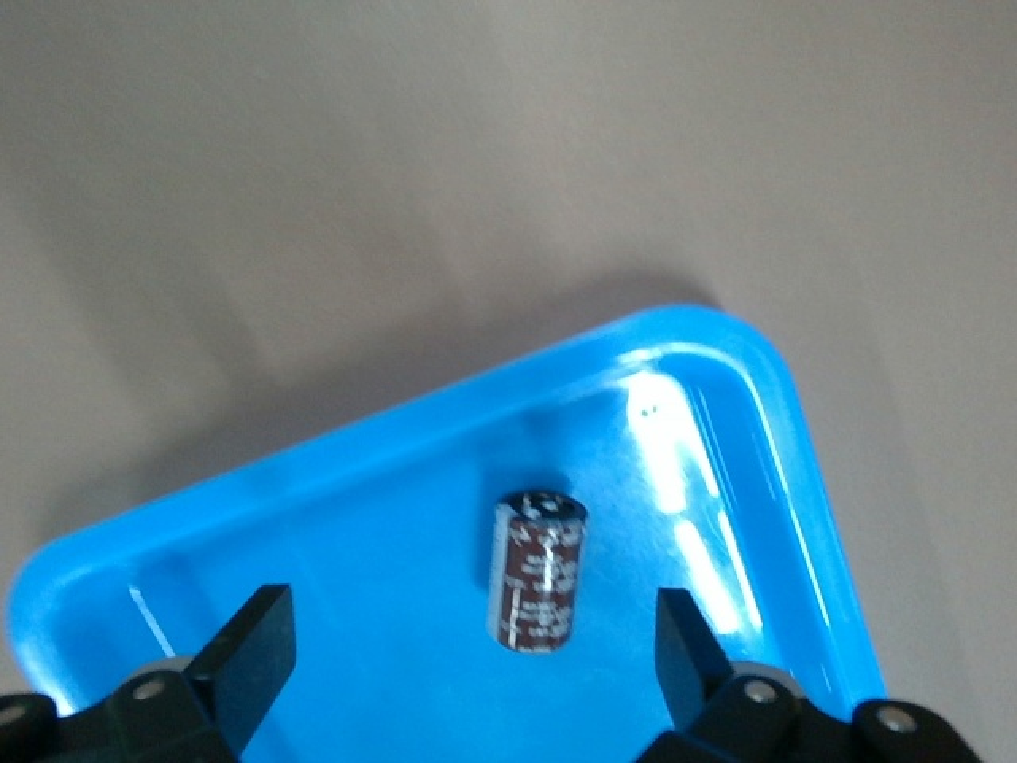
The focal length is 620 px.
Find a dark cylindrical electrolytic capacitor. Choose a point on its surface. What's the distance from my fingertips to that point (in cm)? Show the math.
Where the fingertips would meet: pixel (474, 621), depth ≈ 16.4 cm
Dark cylindrical electrolytic capacitor: pixel (539, 573), depth ≈ 19.4 cm
Ahead = object depth - fingertip depth = 19.4 - 16.4 = 3.0 cm
Right of the fingertips ≈ 1.9 cm
Down from the fingertips ≈ -0.4 cm
Total distance = sqrt(ahead^2 + right^2 + down^2) = sqrt(3.0^2 + 1.9^2 + (-0.4)^2) = 3.6 cm
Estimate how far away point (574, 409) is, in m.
0.210
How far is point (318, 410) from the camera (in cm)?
21.4
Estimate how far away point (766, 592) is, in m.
0.221
